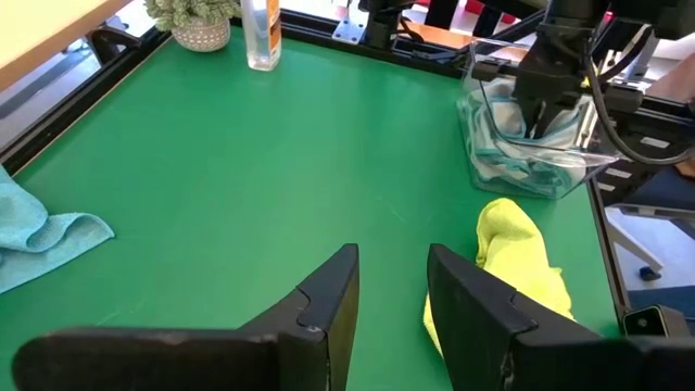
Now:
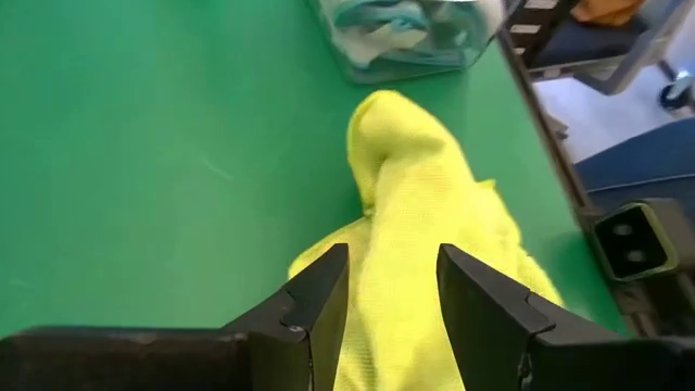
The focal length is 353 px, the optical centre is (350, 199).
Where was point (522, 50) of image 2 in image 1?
[612, 188]
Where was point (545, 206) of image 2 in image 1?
[594, 298]
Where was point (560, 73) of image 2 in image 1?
[655, 214]
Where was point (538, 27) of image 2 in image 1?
[629, 175]
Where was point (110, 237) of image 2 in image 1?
[337, 237]
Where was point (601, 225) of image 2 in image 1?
[629, 317]
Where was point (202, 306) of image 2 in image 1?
[378, 286]
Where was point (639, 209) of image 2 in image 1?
[655, 310]
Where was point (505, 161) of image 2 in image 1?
[571, 261]
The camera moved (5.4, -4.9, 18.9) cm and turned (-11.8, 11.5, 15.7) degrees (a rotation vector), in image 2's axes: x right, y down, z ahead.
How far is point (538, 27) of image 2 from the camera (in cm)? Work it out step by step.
In image 1: (629, 175)
Lens distortion: small
Corrected for the turn = (629, 175) rotated by (11.8, -11.5, -15.7) degrees = (516, 47)
Disparity in x = 516 - 538 = -22 px
Pixels from centre = 516 - 350 = 166 px
Depth = (focal length * move right - pixels from centre * move ahead) / disparity = (353 * 5.4 - 166 * 18.9) / (-22) = (1906.2 - 3137.4) / (-22) = -1231.2 / (-22) = 56.0 cm
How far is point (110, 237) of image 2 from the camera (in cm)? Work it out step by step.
In image 1: (337, 237)
Lens distortion: small
Corrected for the turn = (337, 237) rotated by (11.8, -11.5, -15.7) degrees = (266, 177)
Disparity in x = 266 - 110 = 156 px
Pixels from centre = 266 - 350 = -84 px
Depth = (focal length * move right - pixels from centre * move ahead) / disparity = (353 * 5.4 - (-84) * 18.9) / 156 = (1906.2 - (-1587.6)) / 156 = 3493.8 / 156 = 22.4 cm
